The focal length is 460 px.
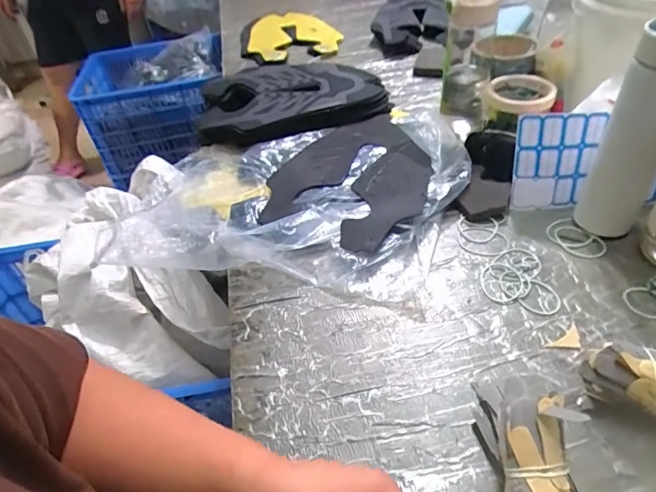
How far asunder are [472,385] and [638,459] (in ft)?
0.44

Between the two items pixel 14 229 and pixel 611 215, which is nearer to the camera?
pixel 611 215

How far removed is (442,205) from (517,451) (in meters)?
0.32

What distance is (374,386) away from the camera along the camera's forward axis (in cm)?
43.7

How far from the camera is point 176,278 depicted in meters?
0.68

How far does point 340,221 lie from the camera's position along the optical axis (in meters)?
0.56

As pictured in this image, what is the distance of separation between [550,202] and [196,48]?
4.831 feet

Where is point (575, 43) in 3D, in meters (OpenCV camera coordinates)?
(0.337, -0.276, 0.633)

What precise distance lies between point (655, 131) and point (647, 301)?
0.17 m

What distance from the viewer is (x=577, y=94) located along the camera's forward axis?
2.178ft

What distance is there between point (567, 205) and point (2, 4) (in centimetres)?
212.4

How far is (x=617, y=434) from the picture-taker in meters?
0.39

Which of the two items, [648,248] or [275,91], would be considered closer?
[648,248]

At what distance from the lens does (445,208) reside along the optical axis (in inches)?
23.52

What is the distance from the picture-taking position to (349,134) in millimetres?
710

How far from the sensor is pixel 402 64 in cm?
96.5

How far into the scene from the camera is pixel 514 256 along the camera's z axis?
53.8cm

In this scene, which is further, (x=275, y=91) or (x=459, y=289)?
(x=275, y=91)

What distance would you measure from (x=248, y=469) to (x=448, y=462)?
177 mm

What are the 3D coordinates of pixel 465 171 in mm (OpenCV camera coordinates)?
(180, -97, 608)

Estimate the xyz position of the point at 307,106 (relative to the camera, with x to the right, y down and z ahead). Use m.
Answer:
(-0.032, -0.220, 0.730)

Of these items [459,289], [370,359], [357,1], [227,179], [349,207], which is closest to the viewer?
[370,359]

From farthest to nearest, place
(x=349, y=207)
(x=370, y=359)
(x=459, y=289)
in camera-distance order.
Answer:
(x=349, y=207) > (x=459, y=289) > (x=370, y=359)
